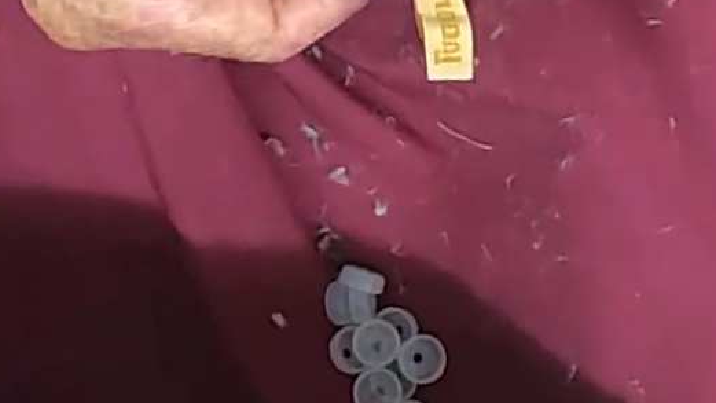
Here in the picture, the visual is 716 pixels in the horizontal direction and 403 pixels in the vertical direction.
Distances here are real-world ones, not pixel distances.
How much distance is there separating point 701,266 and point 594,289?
0.106 ft

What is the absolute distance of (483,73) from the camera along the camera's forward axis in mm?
269

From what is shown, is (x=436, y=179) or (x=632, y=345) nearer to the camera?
(x=632, y=345)

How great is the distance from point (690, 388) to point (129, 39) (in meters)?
0.18

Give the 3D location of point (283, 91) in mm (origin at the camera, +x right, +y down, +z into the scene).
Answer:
(-25, -38, 307)

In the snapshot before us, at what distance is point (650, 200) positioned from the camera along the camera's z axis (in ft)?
0.81

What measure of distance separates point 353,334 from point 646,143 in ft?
0.40

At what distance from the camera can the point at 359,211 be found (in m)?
0.32

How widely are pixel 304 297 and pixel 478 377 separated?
6.6 centimetres

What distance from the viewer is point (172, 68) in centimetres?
29.1

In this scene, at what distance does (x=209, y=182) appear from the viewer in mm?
286

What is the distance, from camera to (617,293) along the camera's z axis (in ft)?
0.83

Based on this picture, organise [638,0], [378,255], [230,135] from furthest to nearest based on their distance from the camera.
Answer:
[378,255] → [230,135] → [638,0]

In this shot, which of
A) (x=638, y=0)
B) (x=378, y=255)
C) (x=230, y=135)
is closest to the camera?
(x=638, y=0)

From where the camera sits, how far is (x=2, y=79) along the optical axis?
29.6 cm

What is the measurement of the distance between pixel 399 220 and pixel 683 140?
11.0cm

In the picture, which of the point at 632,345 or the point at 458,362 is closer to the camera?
the point at 632,345

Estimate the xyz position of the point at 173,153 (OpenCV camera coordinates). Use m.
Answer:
(-0.058, -0.016, 0.286)

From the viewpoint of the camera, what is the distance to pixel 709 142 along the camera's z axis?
0.24m

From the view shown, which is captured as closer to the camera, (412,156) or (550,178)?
(550,178)

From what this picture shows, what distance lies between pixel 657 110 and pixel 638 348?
0.07 meters

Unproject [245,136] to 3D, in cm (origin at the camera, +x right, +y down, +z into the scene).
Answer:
(-3.7, -2.1, 29.3)

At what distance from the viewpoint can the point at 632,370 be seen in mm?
254
